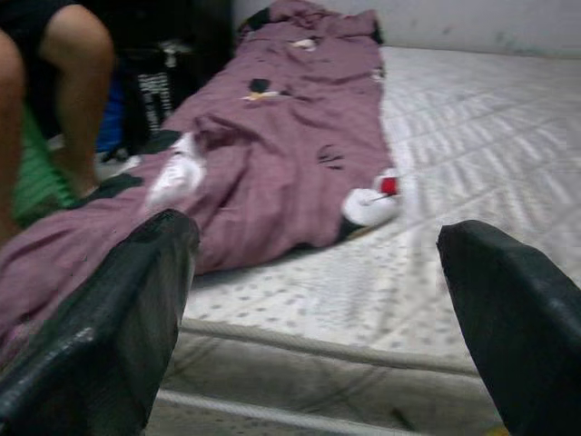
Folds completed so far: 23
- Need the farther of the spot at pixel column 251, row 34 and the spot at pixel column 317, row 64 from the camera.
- The spot at pixel column 251, row 34.
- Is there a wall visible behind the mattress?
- Yes, a pale wall is visible behind the mattress.
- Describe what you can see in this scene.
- A purplish-pink cloth with black and white designs lies along one side of a pale quilted mattress. A person's bare legs are visible at the left, near some dark items and something green. Two dark gripper fingers reach in from the lower left and right.
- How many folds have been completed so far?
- 23 folds
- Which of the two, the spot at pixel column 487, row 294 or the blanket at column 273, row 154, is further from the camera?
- The blanket at column 273, row 154.
